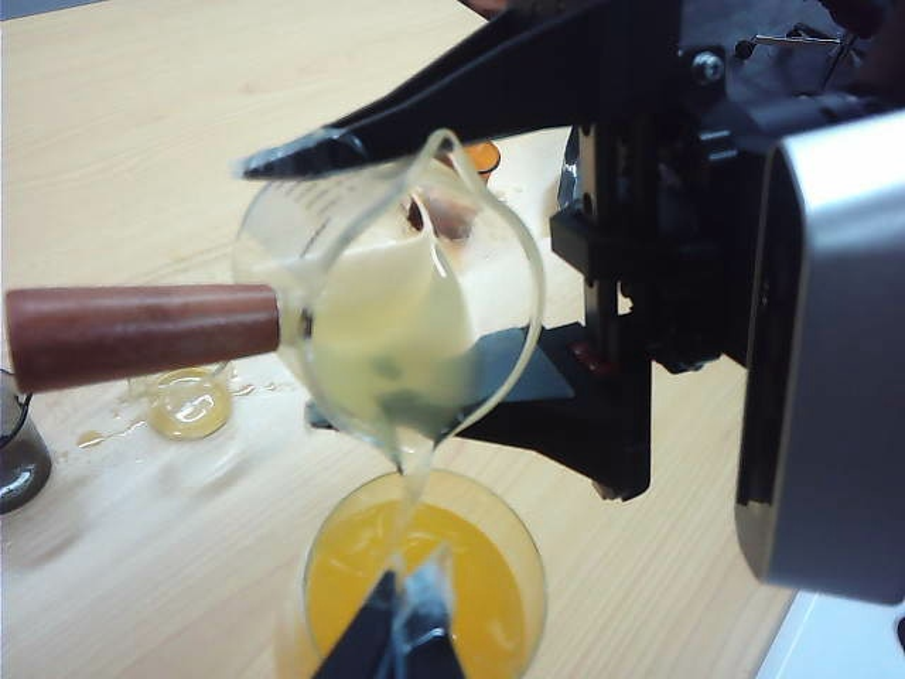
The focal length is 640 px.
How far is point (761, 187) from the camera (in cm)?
12.7
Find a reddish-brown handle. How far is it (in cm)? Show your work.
Position in the image: (74, 335)
Edge pixels: (141, 288), (144, 374)
Size in the image = sqrt((144 - 141)**2 + (374 - 288)**2) = 86 px
Real size ~ 1.6 cm
Depth = focal length * real size / size in the image = 640 * 1.6 / 86 = 11.9 cm
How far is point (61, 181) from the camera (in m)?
0.489
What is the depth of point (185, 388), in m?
0.405
